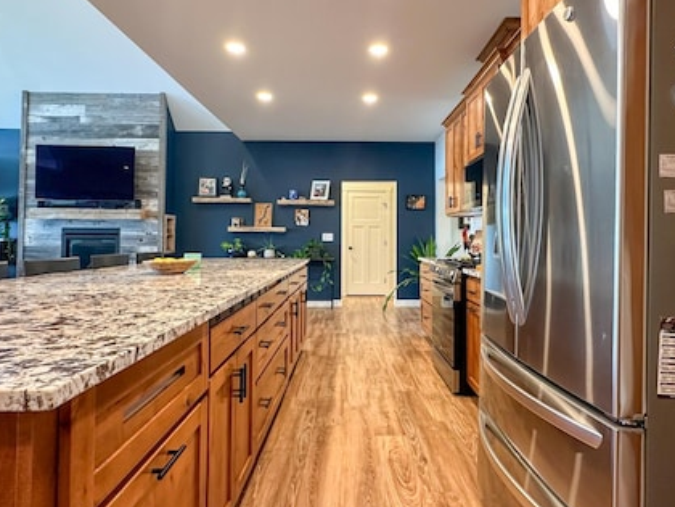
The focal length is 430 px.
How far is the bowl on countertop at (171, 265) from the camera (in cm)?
216.0
